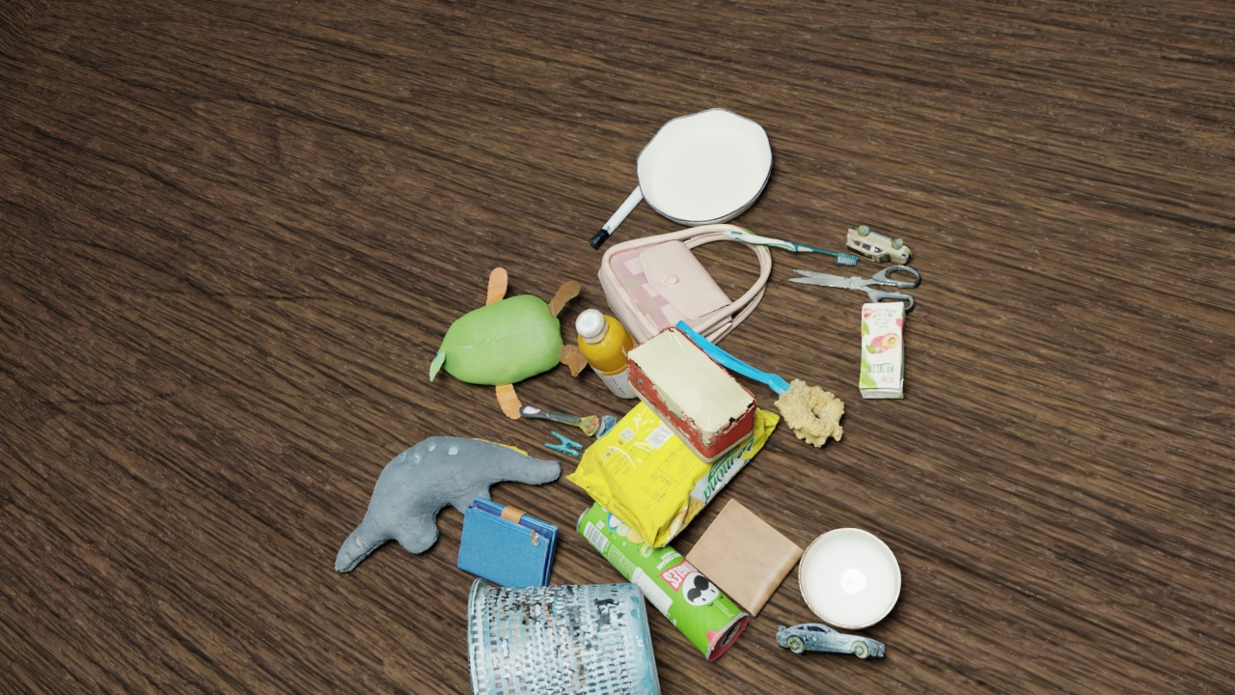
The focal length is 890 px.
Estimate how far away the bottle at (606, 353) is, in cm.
117.6
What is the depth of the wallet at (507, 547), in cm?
117.2
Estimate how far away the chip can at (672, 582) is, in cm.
109.6
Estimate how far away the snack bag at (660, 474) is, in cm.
113.0
